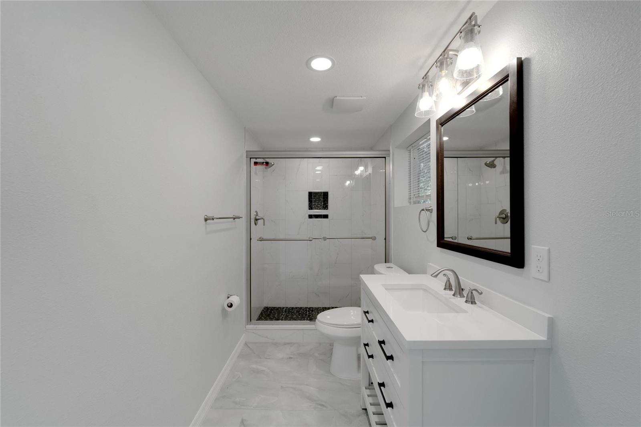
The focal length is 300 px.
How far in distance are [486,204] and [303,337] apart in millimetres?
2296

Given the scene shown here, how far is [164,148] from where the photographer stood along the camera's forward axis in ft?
4.78

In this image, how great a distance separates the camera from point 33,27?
0.80m

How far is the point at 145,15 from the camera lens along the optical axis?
129 cm

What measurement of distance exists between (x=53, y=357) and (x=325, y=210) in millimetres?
2619

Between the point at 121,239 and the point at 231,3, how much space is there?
3.54 ft

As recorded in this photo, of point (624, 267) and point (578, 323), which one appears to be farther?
point (578, 323)

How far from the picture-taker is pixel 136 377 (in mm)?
1233

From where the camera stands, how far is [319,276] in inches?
133

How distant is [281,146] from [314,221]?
4.34ft

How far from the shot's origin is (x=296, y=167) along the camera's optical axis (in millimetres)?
3238

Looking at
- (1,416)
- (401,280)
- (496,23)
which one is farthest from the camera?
(401,280)

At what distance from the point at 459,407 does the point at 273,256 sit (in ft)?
8.52

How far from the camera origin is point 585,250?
0.88m

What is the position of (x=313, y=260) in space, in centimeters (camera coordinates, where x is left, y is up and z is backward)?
(8, -53, -336)

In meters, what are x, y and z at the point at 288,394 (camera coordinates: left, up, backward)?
(0.23, -1.29, -2.13)

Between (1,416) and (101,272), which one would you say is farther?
(101,272)

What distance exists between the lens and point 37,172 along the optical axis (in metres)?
0.80

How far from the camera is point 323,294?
11.1 feet

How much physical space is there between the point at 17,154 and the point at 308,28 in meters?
1.25

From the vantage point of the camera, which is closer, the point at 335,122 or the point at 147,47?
the point at 147,47

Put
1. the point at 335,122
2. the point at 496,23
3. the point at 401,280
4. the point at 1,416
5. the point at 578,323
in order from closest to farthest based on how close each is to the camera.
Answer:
the point at 1,416, the point at 578,323, the point at 496,23, the point at 401,280, the point at 335,122

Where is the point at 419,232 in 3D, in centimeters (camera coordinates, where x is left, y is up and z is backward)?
(-77, -15, -232)
